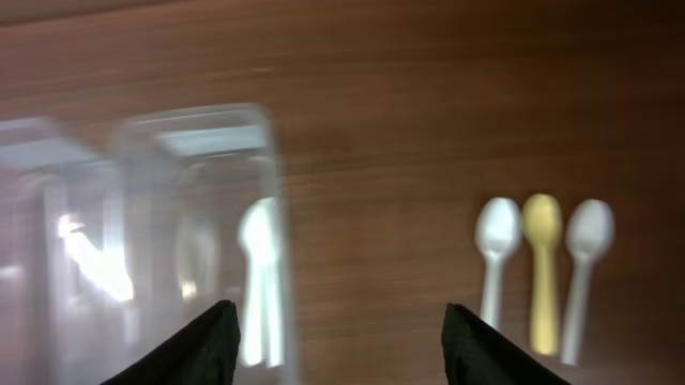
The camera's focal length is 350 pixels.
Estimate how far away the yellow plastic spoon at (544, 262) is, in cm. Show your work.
True span ≈ 16.0 cm
Endpoints: (540, 193), (550, 354)
Span in pixels = √((550 - 540)² + (354 - 193)²) = 161 px
Depth = focal length × true span / span in pixels = 350 × 16.0 / 161 = 34.8 cm
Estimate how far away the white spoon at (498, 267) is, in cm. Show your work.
True span ≈ 11.8 cm
Endpoints: (498, 198), (498, 312)
Span in pixels = 312 - 198 = 114 px
Depth = focal length × true span / span in pixels = 350 × 11.8 / 114 = 36.2 cm
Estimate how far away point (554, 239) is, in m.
0.36
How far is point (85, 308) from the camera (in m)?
0.36
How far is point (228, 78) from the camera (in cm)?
40.0
